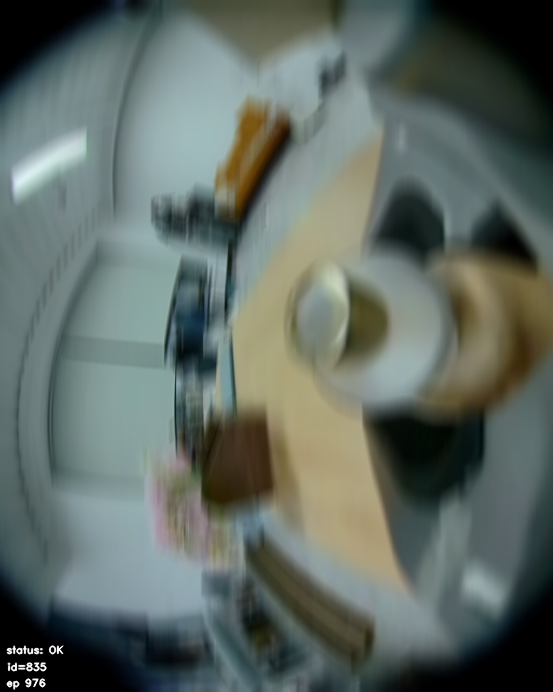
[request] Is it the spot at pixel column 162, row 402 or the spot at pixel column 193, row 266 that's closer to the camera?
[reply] The spot at pixel column 162, row 402
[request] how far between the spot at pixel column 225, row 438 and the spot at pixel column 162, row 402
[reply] 6.7 feet
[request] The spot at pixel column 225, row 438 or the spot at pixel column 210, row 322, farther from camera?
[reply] The spot at pixel column 210, row 322
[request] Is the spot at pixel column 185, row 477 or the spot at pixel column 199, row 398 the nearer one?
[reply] The spot at pixel column 185, row 477
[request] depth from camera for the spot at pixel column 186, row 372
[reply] 6.0 feet
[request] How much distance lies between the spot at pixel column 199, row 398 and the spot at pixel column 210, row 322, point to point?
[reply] 3.2 feet
